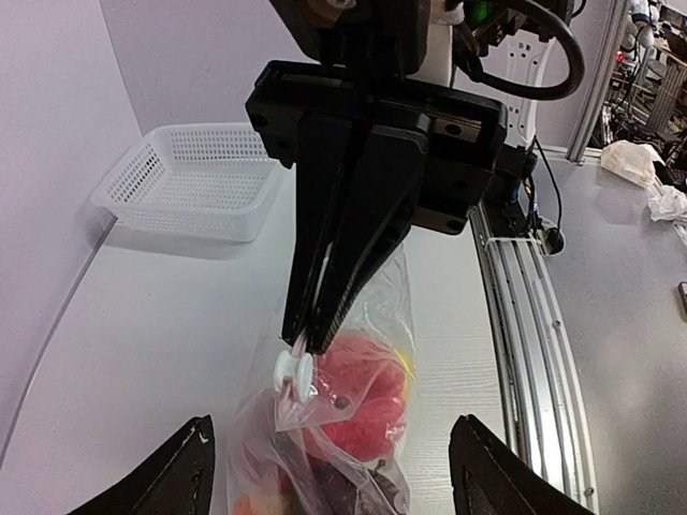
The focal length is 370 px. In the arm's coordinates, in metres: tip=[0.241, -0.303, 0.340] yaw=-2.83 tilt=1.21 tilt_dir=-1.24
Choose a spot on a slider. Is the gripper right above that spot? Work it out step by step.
Slider: at (292, 373)
Where the gripper would land: (352, 510)
Gap right in the picture: about -0.013 m
Gap up in the picture: about 0.024 m
Picture right, in the arm's axes = (cos(yaw), sin(yaw)) = (cos(-2.83), sin(-2.83)) = (-0.952, -0.307)
Picture up, in the arm's axes = (-sin(yaw), cos(yaw)) = (0.307, -0.952)
Move = gap right * picture right + gap up * picture up = -0.013 * (-0.952, -0.307) + 0.024 * (0.307, -0.952) = (0.020, -0.019) m
New position = tip + move = (0.241, -0.303) + (0.020, -0.019) = (0.261, -0.322) m
Length of the move = sqrt(0.020^2 + (-0.019)^2) = 0.028 m
Lined up (within 0.02 m)? 0.028 >= 0.02, so no
